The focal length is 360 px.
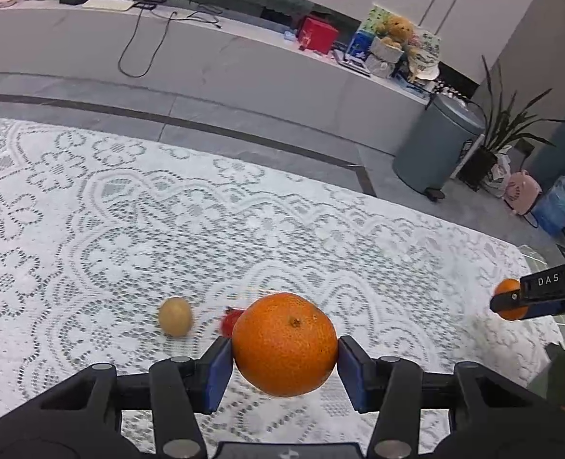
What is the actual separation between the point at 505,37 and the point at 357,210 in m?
1.781

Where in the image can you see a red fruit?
(230, 321)

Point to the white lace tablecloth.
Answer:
(70,227)

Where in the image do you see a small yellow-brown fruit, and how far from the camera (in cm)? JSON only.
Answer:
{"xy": [175, 317], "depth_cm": 23.6}

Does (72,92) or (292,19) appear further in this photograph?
(292,19)

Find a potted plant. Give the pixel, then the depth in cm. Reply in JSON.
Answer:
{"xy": [499, 130], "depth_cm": 164.2}

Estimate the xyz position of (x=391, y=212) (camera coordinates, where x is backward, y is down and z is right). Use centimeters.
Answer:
(-47.1, -2.5, 14.7)

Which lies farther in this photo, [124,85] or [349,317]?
[124,85]

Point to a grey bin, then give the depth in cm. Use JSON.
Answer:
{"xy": [436, 147], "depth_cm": 137.0}

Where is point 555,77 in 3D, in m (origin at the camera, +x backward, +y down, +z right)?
(-1.553, -0.961, 1.627)

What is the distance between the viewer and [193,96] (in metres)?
1.376

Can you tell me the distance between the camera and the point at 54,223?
0.899 feet

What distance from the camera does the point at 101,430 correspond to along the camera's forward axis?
5.8 cm

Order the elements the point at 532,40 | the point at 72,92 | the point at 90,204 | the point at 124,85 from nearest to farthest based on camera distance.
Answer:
the point at 90,204 → the point at 72,92 → the point at 124,85 → the point at 532,40

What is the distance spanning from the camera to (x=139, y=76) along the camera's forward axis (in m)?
1.278

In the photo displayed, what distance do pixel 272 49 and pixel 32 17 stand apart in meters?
1.013

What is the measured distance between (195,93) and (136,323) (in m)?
1.314

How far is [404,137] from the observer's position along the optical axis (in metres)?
1.581

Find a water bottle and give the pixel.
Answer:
[561,203]

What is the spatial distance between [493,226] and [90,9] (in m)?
2.060

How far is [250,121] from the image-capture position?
4.588ft

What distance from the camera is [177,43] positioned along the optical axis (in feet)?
3.954

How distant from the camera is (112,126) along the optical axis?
3.572 feet
